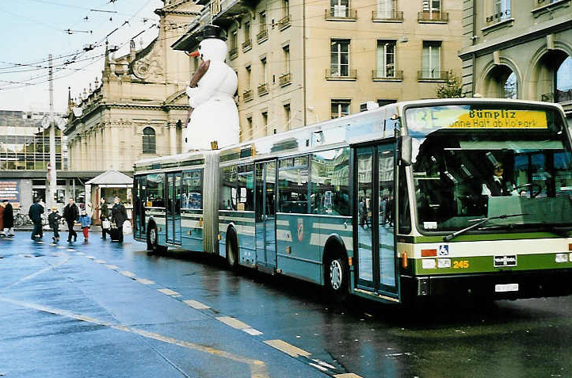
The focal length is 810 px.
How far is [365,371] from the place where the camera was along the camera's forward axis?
7.48 metres

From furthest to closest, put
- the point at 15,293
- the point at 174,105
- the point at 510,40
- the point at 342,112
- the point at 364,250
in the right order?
1. the point at 174,105
2. the point at 342,112
3. the point at 510,40
4. the point at 15,293
5. the point at 364,250

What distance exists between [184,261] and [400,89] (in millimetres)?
23546

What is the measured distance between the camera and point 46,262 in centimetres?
2185

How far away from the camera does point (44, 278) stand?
17.4 m

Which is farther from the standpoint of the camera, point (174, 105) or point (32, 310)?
point (174, 105)

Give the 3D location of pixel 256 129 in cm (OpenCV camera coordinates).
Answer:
(-170, -341, 4675)

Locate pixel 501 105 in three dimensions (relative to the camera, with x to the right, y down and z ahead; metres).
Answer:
(2.64, -1.03, 9.91)

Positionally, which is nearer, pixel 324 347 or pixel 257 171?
pixel 324 347

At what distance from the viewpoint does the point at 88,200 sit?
59205 millimetres

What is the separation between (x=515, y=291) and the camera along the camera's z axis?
379 inches

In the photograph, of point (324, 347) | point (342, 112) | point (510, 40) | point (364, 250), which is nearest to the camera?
point (324, 347)

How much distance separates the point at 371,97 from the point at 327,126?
96.8ft

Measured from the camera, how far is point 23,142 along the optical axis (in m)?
24.3

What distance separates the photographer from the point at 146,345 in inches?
356

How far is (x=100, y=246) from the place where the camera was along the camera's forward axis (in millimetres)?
29425

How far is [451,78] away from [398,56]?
117 inches

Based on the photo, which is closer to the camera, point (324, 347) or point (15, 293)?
point (324, 347)

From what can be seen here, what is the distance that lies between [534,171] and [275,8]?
117 feet

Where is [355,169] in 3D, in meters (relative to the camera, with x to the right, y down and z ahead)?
(0.97, -0.28, 11.39)

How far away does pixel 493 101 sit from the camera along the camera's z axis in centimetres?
989

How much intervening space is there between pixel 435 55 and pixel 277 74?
8.42 metres

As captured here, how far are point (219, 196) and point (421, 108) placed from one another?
33.3 ft
